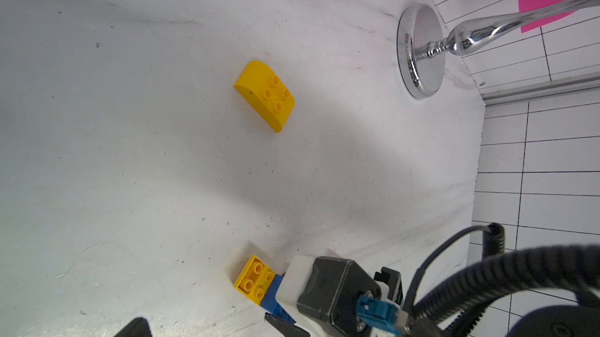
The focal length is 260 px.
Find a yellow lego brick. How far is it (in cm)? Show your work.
Position in the image: (260, 86)
Endpoints: (244, 69), (288, 116)
Size in the image = √((288 - 244)² + (116 - 69)²) = 64 px
Actual size ≈ 6.1 cm
Depth = focal length · actual size / size in the image = 260 · 6.1 / 64 = 24.8 cm
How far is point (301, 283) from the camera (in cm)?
14.1
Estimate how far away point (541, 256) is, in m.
0.081
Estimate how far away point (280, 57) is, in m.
0.281
